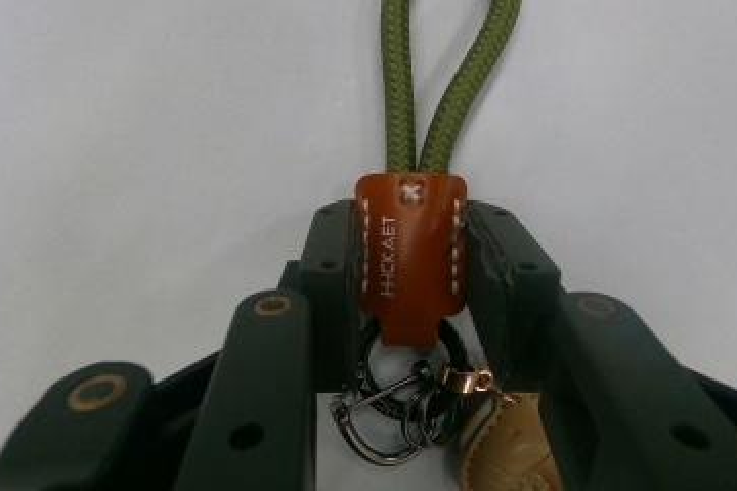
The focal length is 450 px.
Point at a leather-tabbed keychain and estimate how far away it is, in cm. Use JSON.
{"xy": [410, 203], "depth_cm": 9.0}
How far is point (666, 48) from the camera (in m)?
0.115
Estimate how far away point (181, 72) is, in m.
0.111
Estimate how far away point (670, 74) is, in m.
0.116
